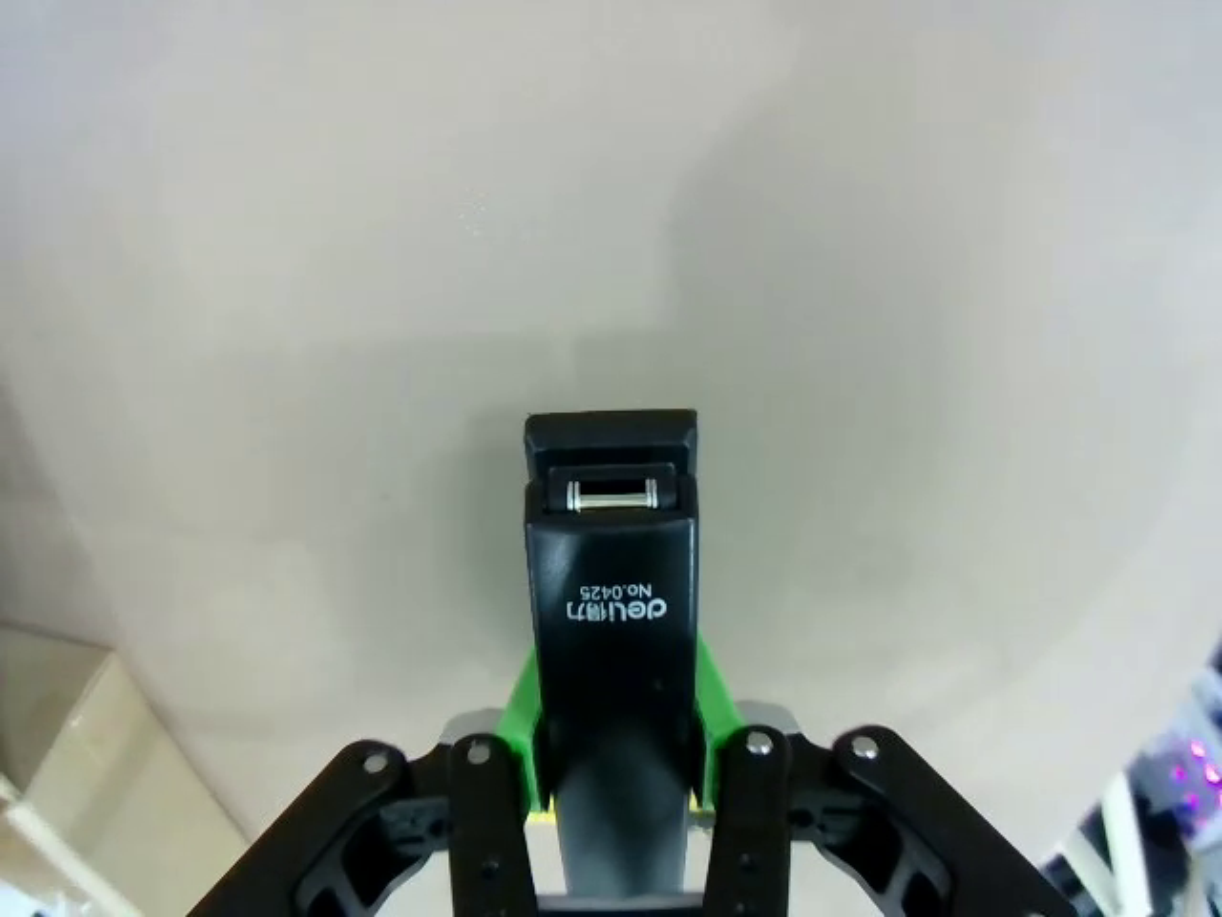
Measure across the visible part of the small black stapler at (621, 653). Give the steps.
Real size ≈ 2.8 cm
Endpoints: (530, 656), (697, 651)
Apparent size = √((697 − 530)² + (656 − 651)²) = 167 px
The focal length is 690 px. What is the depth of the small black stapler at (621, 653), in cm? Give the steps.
Depth = focal length × real size ÷ apparent size = 690 × 2.8 ÷ 167 = 11.6 cm
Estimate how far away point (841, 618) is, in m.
0.206
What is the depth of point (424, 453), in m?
0.176
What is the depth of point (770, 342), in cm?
15.7
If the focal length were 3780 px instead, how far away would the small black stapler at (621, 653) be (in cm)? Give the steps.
Depth = focal length × real size ÷ apparent size = 3780 × 2.8 ÷ 167 = 63.4 cm
